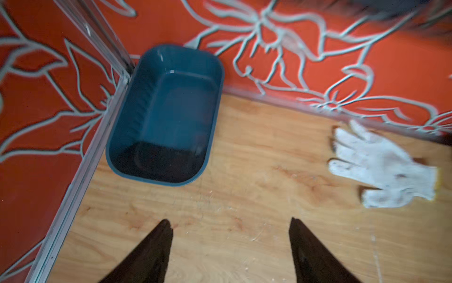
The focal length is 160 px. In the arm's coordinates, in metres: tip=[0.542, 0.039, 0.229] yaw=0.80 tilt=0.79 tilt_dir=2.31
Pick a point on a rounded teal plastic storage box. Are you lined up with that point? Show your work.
Rounded teal plastic storage box: pixel (137, 102)
Spot straight below the gripper: (222, 204)
Gap right in the image ≈ -0.169 m
Gap up in the image ≈ 0.176 m
Image right, in the arm's axes = (cos(yaw), sin(yaw)) = (cos(0.80), sin(0.80)) = (0.697, 0.717)
Image up, in the arm's axes = (-sin(yaw), cos(yaw)) = (-0.717, 0.697)
Move = gap right × image right + gap up × image up = -0.169 × (0.697, 0.717) + 0.176 × (-0.717, 0.697) = (-0.244, 0.001) m
New position = tip + move = (0.542, 0.039) + (-0.244, 0.001) = (0.298, 0.040) m
Distance to move = √((-0.244)² + 0.001²) = 0.244 m
Lined up (within 0.02 m)? 0.244 ≥ 0.02, so no
